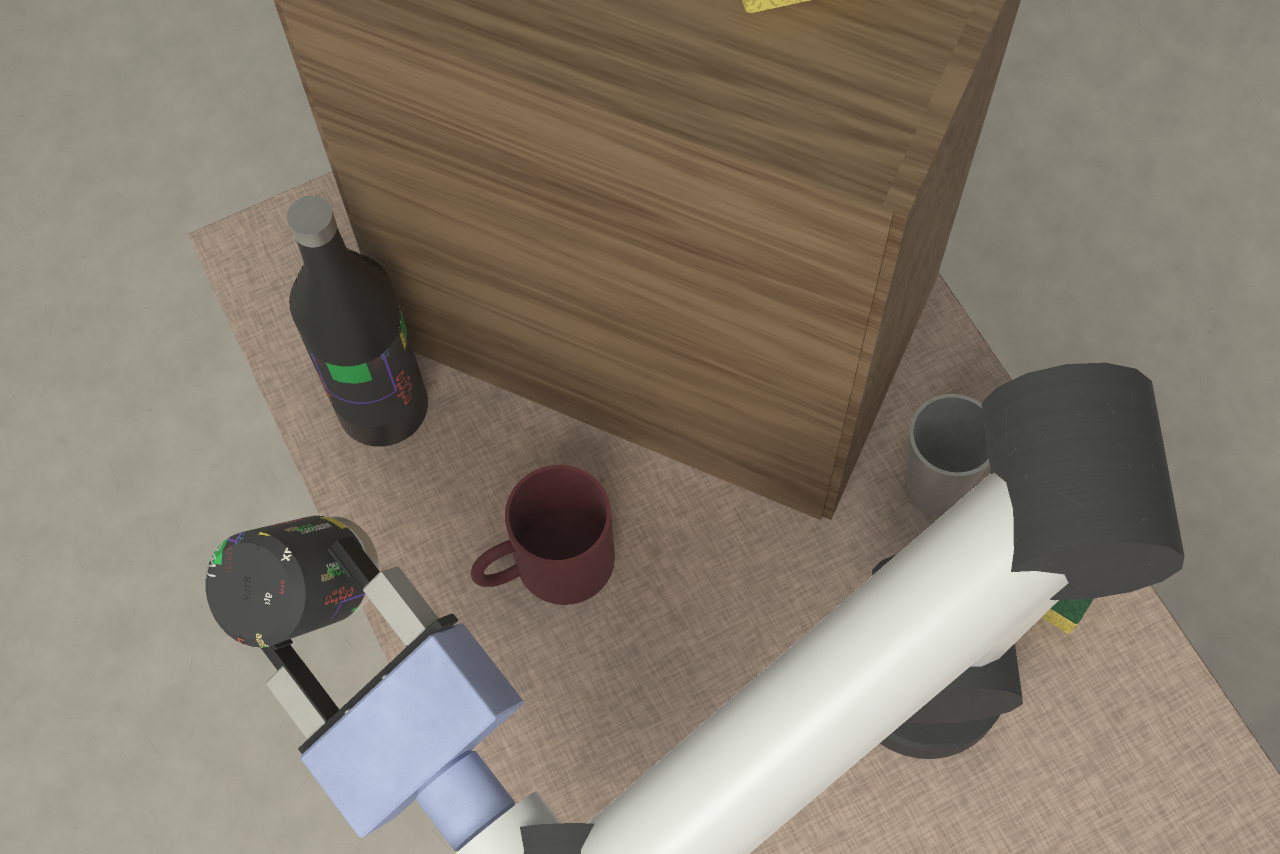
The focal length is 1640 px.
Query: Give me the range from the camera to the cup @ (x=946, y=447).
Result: 1.31 meters.
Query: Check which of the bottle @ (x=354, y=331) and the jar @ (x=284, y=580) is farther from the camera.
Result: The bottle.
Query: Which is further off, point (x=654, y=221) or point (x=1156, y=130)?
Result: Point (x=1156, y=130).
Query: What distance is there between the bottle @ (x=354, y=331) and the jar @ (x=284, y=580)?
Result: 0.28 meters.
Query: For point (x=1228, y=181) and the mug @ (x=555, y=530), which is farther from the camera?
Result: Point (x=1228, y=181).
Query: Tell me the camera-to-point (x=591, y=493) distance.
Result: 1.26 meters.
